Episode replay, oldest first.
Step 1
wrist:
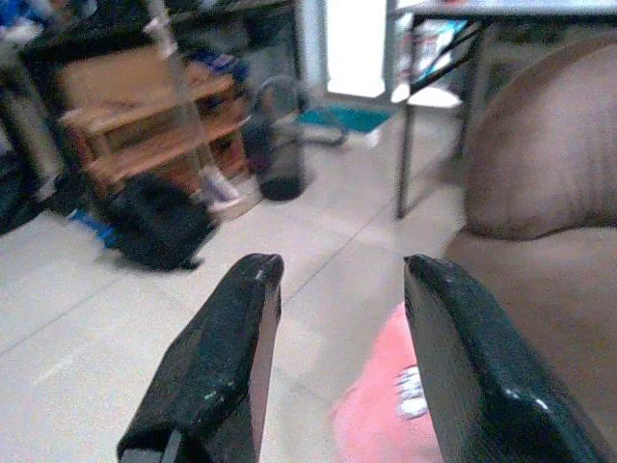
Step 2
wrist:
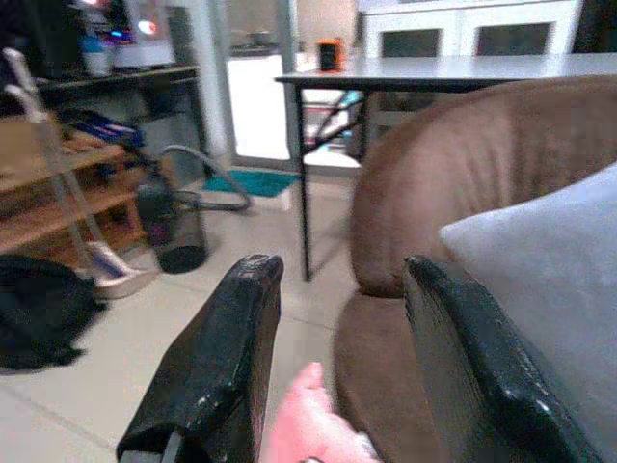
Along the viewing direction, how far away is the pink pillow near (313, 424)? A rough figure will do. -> 545 millimetres, roughly.
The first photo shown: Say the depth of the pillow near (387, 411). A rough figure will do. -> Roughly 625 millimetres.
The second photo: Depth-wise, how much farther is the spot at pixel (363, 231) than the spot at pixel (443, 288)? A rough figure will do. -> Roughly 586 millimetres.
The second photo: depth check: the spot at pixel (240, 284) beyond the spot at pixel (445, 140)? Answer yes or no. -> no
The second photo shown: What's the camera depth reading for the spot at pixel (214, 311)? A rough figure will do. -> I'd estimate 71 millimetres.
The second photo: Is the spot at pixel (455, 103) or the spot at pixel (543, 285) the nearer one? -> The spot at pixel (543, 285) is in front.
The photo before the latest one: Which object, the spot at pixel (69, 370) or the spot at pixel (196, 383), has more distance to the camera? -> I'd go with the spot at pixel (69, 370).
